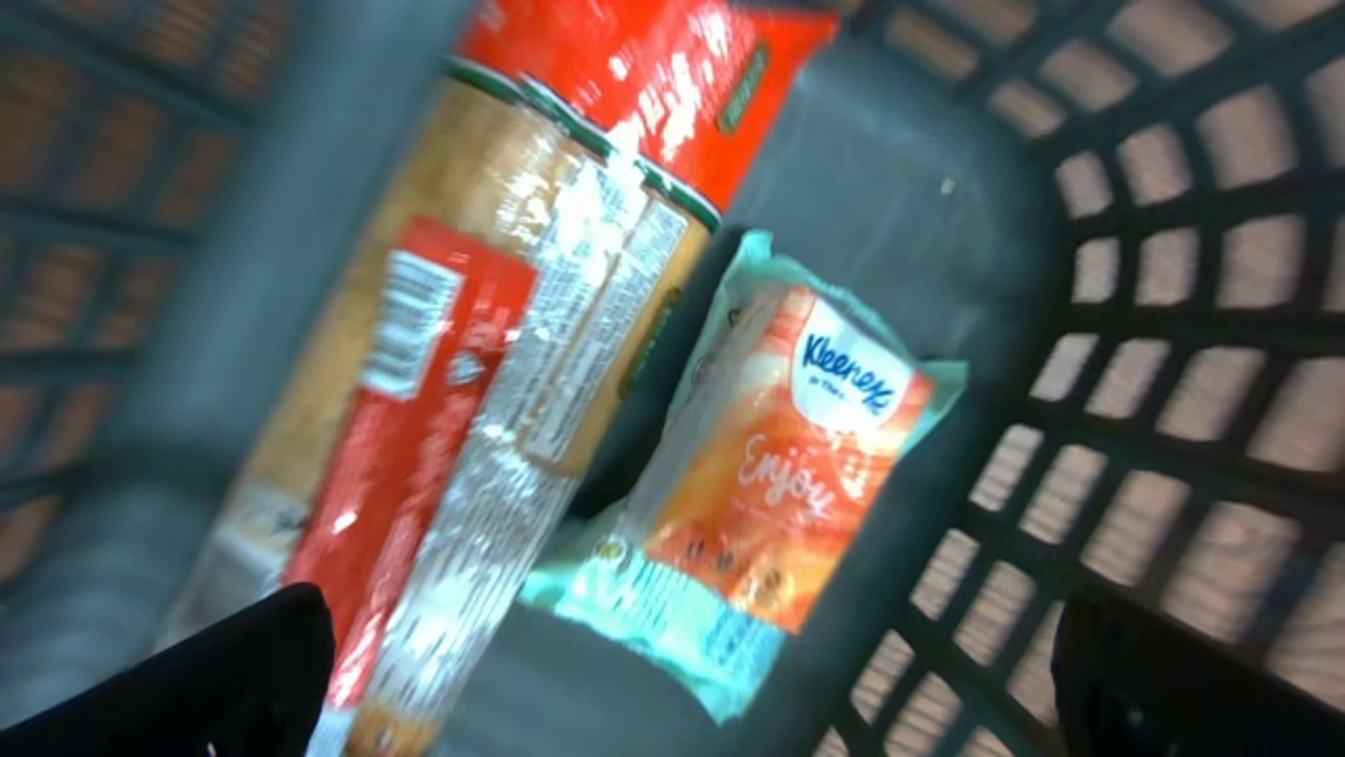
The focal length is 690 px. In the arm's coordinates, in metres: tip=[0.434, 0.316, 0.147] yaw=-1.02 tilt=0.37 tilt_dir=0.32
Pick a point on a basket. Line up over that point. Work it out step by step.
Basket: pixel (1047, 169)
Where the gripper would land: (643, 483)
Gap right in the picture ≈ 0.122 m
Gap up in the picture ≈ 0.087 m
Picture right, in the arm's axes = (cos(yaw), sin(yaw)) = (cos(-1.02), sin(-1.02)) = (0.523, -0.852)
Picture up, in the arm's axes = (-sin(yaw), cos(yaw)) = (0.852, 0.523)
Move = gap right × picture right + gap up × picture up = 0.122 × (0.523, -0.852) + 0.087 × (0.852, 0.523) = (0.138, -0.058) m
Target = tip + move = (0.434, 0.316) + (0.138, -0.058) = (0.572, 0.258) m
Distance to move = √(0.138² + (-0.058)²) = 0.150 m
Lined up before moving (within 0.02 m)? 0.150 ≥ 0.02, so no
